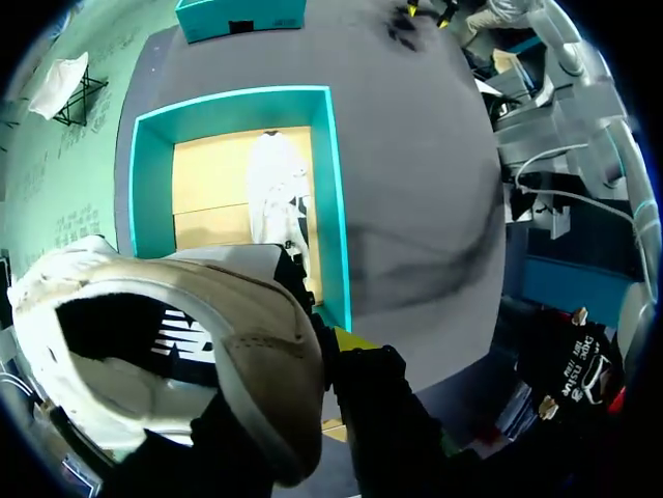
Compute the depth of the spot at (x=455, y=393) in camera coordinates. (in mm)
1610 millimetres
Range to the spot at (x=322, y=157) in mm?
317 millimetres
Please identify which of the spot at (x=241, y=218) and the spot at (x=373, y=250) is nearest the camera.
the spot at (x=241, y=218)
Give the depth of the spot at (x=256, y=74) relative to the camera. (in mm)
347 millimetres
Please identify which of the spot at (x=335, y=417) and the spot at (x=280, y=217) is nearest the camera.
the spot at (x=280, y=217)
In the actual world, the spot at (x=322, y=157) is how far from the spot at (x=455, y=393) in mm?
2510 millimetres
